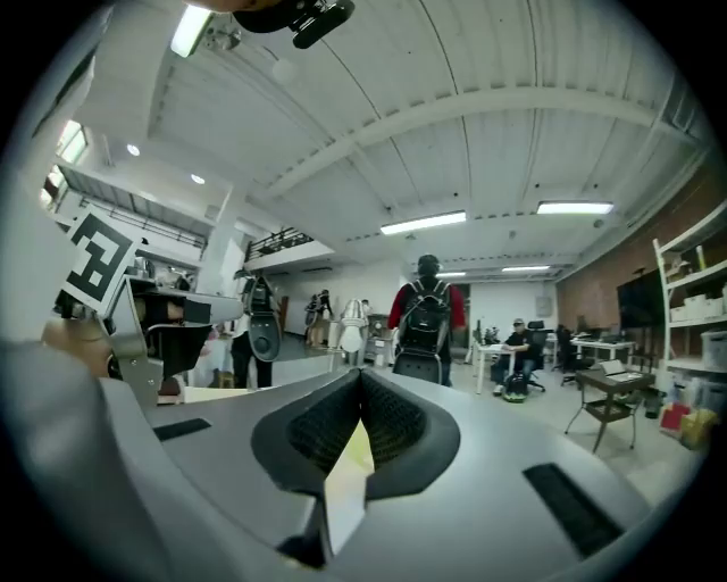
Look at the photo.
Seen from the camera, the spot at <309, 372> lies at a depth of 306.5 centimeters.
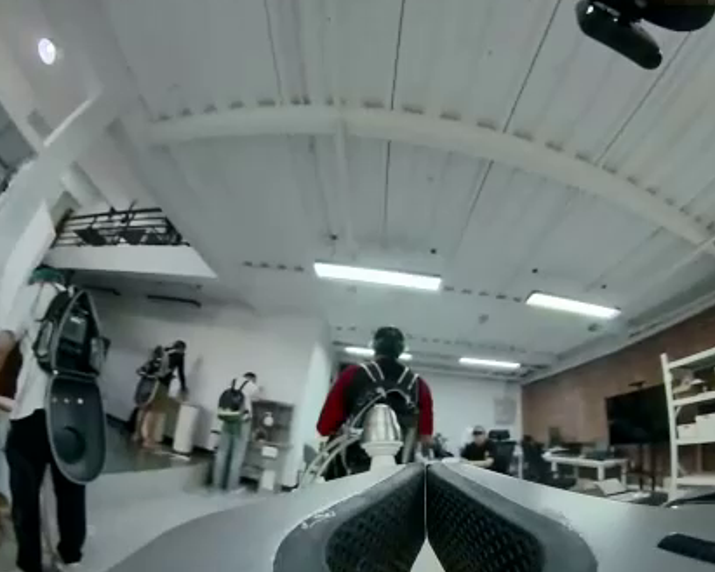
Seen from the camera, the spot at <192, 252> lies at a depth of 376.3 centimeters.
